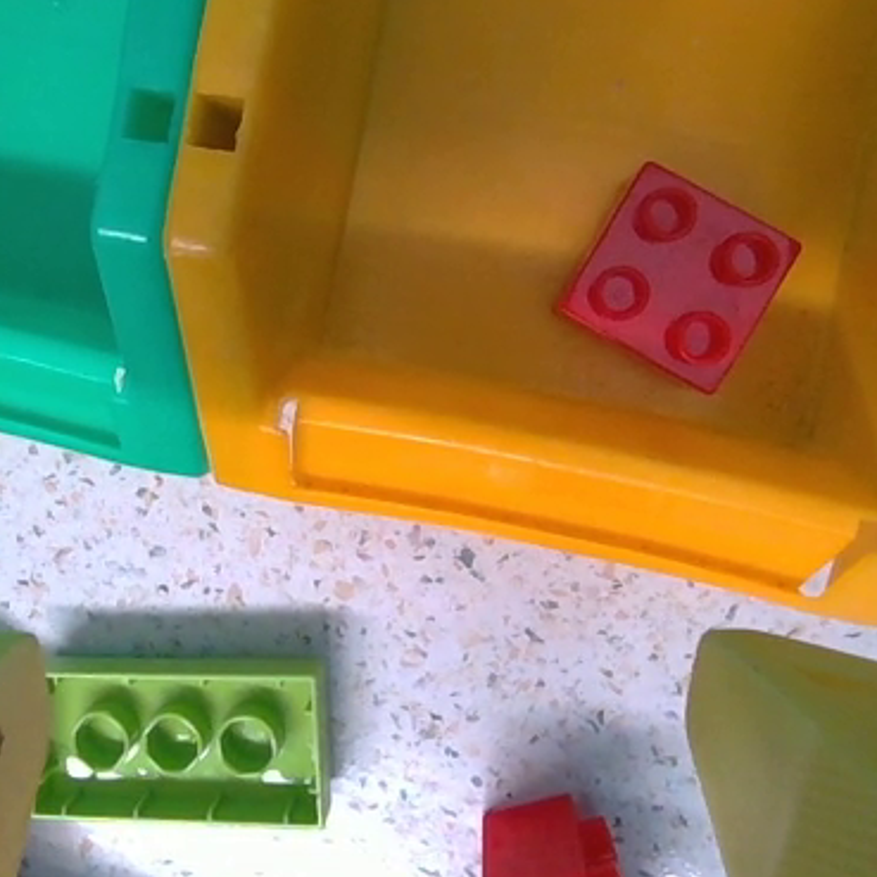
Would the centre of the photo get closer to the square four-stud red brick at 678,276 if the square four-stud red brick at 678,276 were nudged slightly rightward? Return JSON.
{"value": "no"}

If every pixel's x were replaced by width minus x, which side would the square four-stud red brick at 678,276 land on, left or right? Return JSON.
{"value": "left"}

